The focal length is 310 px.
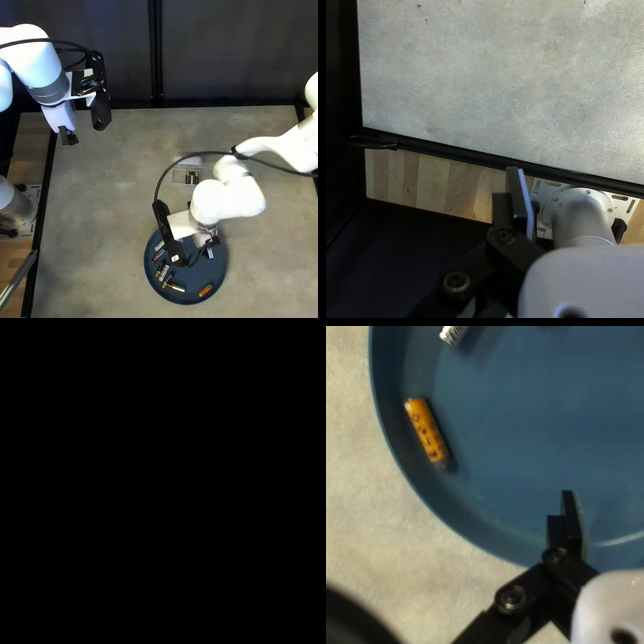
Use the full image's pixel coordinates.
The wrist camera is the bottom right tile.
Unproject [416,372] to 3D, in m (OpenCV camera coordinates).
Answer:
(-0.044, -0.074, 0.211)

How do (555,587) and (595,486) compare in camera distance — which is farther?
(595,486)

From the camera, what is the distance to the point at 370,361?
0.639 ft

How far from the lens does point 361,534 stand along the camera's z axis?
0.28 meters

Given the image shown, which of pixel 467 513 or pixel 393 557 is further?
pixel 393 557

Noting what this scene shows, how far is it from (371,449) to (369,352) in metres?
0.08

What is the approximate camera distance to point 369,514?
274mm

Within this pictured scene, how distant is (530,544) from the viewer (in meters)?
0.24

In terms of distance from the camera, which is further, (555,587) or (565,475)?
(565,475)

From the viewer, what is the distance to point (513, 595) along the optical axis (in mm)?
95

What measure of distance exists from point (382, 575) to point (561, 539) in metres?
0.23

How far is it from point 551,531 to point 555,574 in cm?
3.1

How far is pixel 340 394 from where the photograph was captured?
0.24 m

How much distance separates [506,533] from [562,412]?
102 millimetres

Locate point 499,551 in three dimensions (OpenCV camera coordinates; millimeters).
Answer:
(12, 50, 235)

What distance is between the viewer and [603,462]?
0.21 m

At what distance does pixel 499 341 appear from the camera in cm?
19.3
